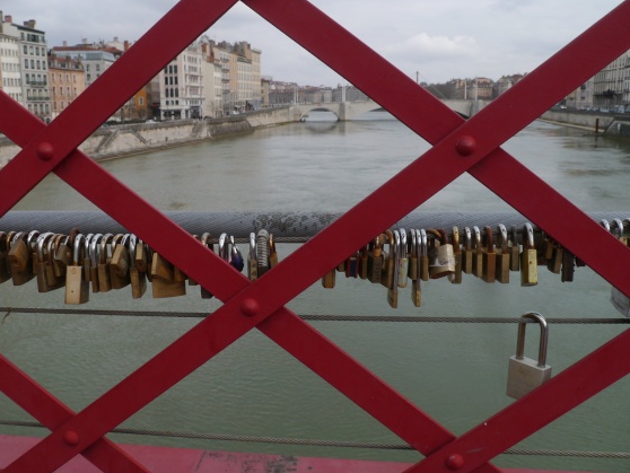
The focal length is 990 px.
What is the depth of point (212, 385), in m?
1.15
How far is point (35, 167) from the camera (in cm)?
91.3
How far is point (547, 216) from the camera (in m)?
0.91
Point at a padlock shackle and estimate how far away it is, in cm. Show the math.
Pixel: (542, 338)
Edges: (531, 312), (537, 366)
Apparent size = √((537 − 531)² + (366 − 312)²) = 54 px
Real size ≈ 5.1 cm
Depth = focal length × real size / apparent size = 990 × 5.1 / 54 = 93.5 cm
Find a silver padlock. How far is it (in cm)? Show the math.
Pixel: (526, 366)
Edges: (519, 397), (537, 313)
Apparent size = √((537 − 519)² + (397 − 313)²) = 86 px
Real size ≈ 8.1 cm
Depth = focal length × real size / apparent size = 990 × 8.1 / 86 = 93.2 cm
